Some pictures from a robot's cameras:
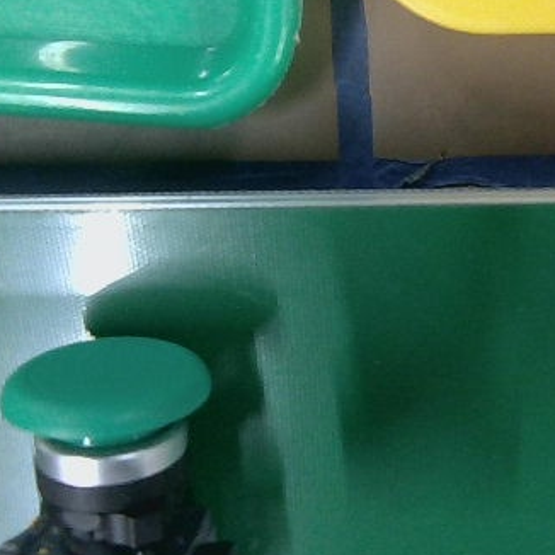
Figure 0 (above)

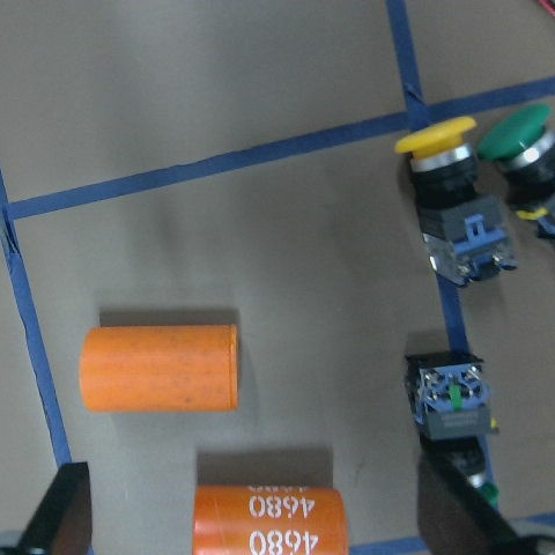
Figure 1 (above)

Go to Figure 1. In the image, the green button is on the right.
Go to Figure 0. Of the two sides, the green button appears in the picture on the left.
